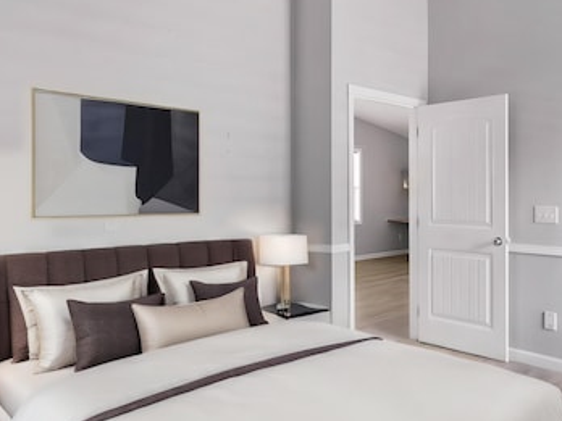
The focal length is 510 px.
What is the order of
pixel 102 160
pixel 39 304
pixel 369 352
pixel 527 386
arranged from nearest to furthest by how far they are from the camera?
pixel 527 386
pixel 369 352
pixel 39 304
pixel 102 160

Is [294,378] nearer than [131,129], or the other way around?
[294,378]

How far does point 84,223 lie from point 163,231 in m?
0.47

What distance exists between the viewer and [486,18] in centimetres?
377

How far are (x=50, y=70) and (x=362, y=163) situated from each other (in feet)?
22.0

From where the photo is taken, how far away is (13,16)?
9.91ft

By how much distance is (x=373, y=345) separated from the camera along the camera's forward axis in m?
2.32

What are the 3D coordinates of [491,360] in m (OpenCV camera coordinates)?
(1.58, 1.13, 3.64)

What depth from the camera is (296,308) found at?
3688 millimetres

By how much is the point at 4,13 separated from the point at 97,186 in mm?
1020

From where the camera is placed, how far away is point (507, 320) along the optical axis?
3.63 metres

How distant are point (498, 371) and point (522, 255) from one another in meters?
1.89

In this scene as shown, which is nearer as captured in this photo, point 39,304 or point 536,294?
point 39,304

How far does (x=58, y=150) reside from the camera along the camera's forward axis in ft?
10.3

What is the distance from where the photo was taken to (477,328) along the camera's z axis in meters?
3.76

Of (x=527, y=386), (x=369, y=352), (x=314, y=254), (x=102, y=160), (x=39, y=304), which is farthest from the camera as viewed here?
(x=314, y=254)

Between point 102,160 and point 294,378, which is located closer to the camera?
point 294,378

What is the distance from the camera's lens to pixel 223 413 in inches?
67.5

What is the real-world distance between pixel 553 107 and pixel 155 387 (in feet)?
10.1

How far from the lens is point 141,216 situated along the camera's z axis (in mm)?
3433

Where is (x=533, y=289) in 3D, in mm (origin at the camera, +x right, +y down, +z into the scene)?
(1871, 593, 3538)

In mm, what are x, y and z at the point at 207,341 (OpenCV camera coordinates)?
(-318, 600, 2476)

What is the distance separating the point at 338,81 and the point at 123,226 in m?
1.76
